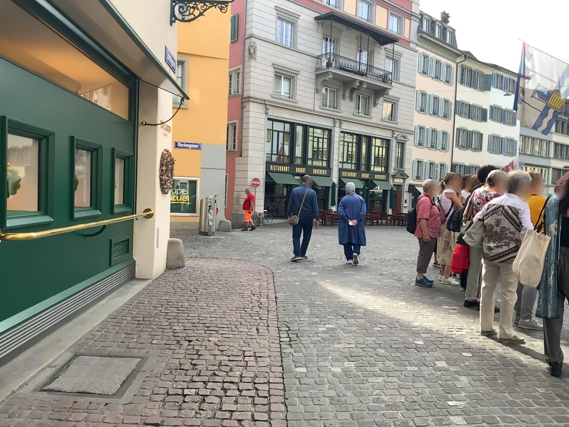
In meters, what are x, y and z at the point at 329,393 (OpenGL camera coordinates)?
(0.33, -1.21, -3.19)

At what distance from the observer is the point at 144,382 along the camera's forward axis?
327 cm

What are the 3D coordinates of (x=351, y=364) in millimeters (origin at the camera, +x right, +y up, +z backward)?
(556, -1177, -3695)

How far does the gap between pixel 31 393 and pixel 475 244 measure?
13.0ft

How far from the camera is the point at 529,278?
3.64 metres

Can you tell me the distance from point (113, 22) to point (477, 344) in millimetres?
3987

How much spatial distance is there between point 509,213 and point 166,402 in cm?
327

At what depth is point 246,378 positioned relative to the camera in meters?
3.41

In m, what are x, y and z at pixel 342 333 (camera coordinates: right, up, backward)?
(0.59, -1.13, -4.47)

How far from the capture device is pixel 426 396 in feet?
10.3

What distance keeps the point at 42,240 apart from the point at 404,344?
127 inches

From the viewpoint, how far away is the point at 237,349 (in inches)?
158

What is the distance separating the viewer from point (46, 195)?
14.1 ft

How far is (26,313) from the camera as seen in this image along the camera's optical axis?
372cm

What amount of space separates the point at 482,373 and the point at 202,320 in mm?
2615

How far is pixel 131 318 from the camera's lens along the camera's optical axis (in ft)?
15.6

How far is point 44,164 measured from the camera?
427cm

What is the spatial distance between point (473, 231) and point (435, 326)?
100 cm
